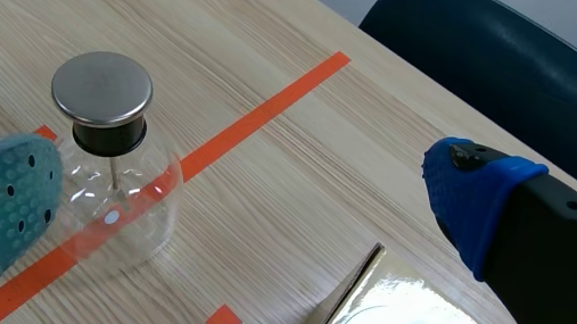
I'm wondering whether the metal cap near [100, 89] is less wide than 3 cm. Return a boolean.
False

